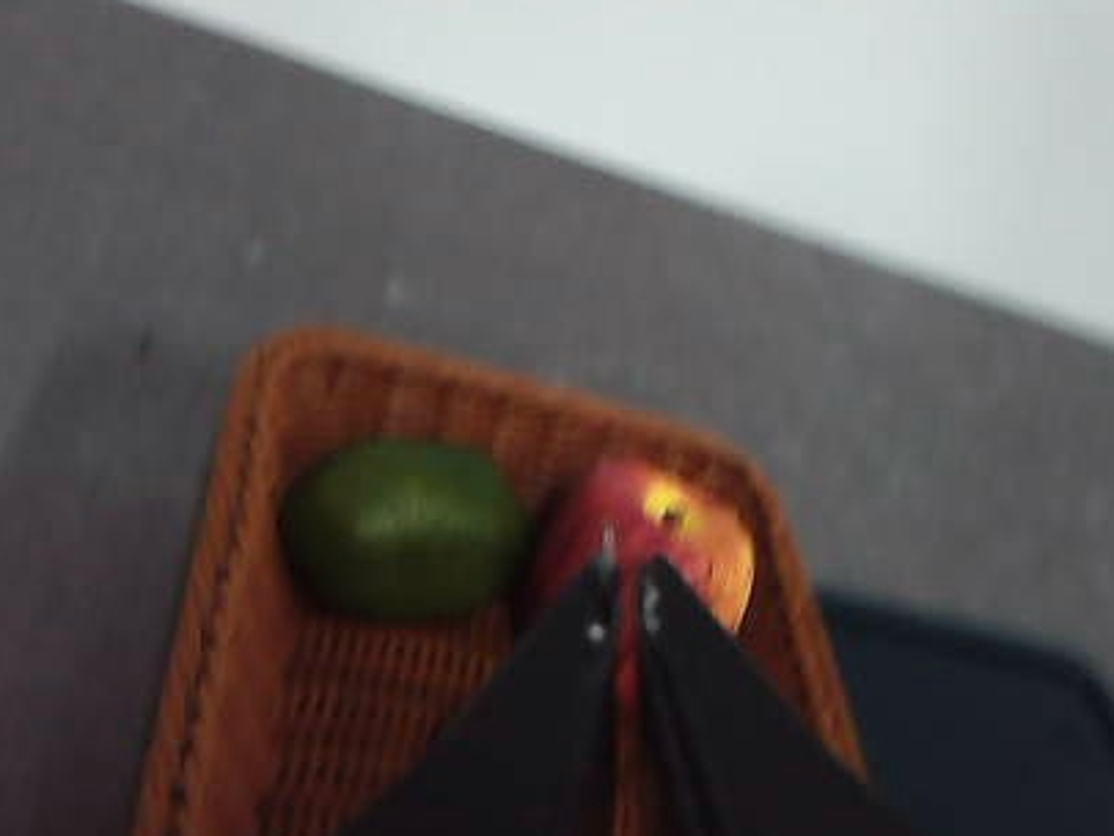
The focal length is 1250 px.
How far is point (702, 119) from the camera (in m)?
0.757
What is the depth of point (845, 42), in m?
0.734
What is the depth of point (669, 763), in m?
0.092
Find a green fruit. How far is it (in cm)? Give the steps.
Pixel: (402, 532)
Endpoints: (281, 529), (529, 529)
Apparent size = 529 − 281 = 248 px
Physical size ≈ 7.6 cm
Depth = focal length × physical size / apparent size = 1250 × 7.6 / 248 = 38.3 cm
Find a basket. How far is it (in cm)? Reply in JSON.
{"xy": [301, 710], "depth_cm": 36.6}
